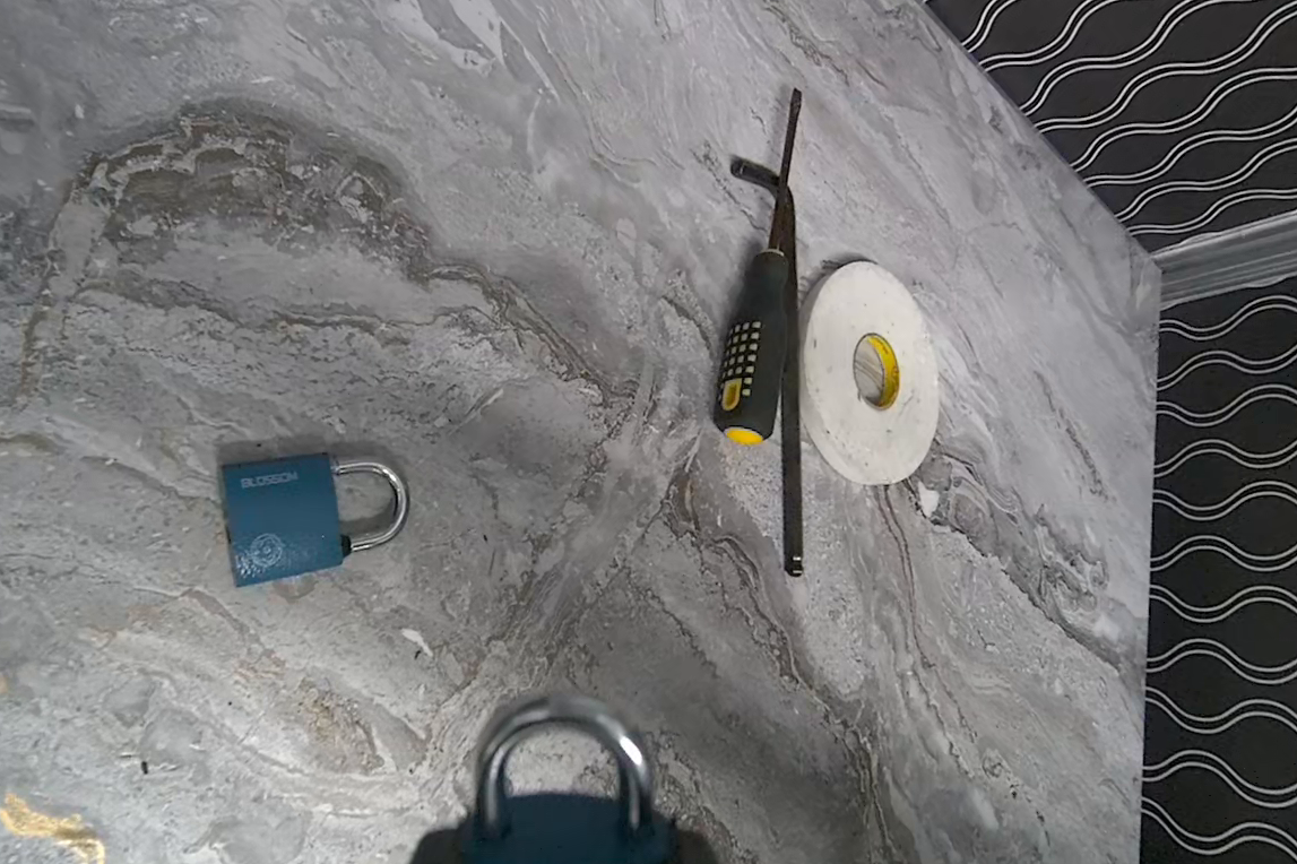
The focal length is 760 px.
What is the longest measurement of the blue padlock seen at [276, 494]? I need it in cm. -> Maybe 6.5 cm.
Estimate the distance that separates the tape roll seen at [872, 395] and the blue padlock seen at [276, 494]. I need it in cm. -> I'd say 33.5 cm.
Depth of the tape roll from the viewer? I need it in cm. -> Somewhere near 44.1 cm.
